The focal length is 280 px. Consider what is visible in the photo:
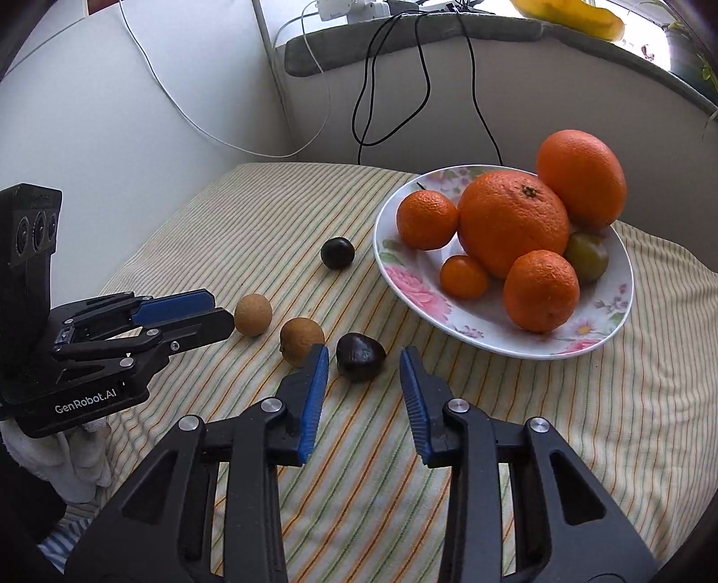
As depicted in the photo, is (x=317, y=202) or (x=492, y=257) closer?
(x=492, y=257)

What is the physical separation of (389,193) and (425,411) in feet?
0.725

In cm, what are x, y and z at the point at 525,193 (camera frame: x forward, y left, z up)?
(12.5, -8.9, 4.9)

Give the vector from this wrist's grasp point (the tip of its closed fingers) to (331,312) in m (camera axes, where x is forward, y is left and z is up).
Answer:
(0.047, 0.020, 0.018)

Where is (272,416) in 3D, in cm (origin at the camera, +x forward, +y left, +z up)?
(7.0, 2.6, -3.8)

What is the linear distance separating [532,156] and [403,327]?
0.333m

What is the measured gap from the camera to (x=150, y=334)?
0.103 meters

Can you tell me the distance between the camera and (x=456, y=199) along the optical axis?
204 mm

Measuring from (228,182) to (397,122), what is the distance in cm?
27.3

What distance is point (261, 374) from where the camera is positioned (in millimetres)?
151

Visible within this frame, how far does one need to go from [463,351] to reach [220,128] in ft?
1.556

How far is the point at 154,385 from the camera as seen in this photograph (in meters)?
0.153

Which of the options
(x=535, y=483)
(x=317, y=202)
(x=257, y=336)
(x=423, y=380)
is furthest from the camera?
(x=317, y=202)

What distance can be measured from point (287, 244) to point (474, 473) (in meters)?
0.216

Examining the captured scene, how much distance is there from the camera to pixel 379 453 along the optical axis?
11.2 centimetres

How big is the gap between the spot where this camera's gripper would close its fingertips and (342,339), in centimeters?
1.7

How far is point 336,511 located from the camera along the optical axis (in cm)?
9.3

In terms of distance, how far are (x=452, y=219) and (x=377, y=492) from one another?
14.6cm

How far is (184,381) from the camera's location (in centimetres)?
15.2

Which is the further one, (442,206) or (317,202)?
(317,202)

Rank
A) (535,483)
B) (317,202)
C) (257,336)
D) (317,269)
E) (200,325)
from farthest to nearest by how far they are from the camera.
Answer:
(317,202) → (317,269) → (257,336) → (200,325) → (535,483)

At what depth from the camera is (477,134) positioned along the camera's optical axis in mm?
328

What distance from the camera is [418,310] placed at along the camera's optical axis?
0.409 ft

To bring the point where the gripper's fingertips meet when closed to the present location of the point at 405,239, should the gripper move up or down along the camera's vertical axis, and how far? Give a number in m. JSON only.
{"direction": "up", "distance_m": 0.063}

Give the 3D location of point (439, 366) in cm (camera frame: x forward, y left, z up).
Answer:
(13.8, -4.2, -4.4)

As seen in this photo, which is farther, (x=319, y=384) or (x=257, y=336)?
(x=257, y=336)

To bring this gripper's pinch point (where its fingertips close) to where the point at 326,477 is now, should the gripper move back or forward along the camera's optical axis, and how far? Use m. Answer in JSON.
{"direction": "back", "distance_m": 0.023}
